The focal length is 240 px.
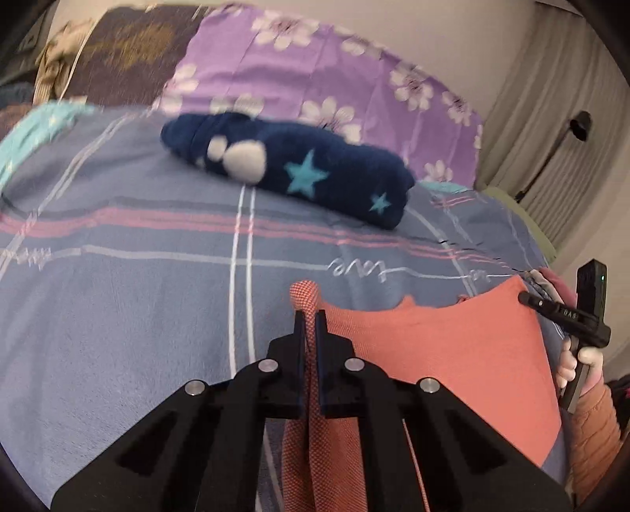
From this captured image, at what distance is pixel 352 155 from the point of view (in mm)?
264

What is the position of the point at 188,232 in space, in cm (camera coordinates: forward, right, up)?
(20.0, -11.4, 2.2)

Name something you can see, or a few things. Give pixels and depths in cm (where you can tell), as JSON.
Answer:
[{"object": "black floor lamp", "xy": [579, 122]}, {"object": "purple flowered pillow", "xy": [315, 78], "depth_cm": 69.8}, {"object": "salmon-pink garment", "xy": [453, 355], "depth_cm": 17.9}, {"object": "blue plaid bedspread", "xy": [118, 307], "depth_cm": 12.9}]

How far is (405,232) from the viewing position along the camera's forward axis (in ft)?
1.09

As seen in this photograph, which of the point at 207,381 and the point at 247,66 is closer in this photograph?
the point at 207,381

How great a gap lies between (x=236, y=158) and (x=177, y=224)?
122 mm

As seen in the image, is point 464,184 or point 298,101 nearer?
point 298,101

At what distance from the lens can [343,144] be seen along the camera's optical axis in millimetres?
271

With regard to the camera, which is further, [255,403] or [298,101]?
[298,101]

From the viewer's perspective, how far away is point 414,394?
6.8cm

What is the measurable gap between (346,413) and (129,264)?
188mm

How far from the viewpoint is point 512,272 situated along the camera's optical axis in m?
0.41

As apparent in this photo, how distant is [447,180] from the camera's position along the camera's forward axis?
3.343ft

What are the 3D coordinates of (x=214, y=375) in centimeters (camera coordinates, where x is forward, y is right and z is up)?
(12.8, -6.0, -7.3)

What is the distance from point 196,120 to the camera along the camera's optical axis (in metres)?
0.27

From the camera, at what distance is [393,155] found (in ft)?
0.93

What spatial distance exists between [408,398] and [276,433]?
89 millimetres

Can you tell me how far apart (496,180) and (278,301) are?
64.11 inches
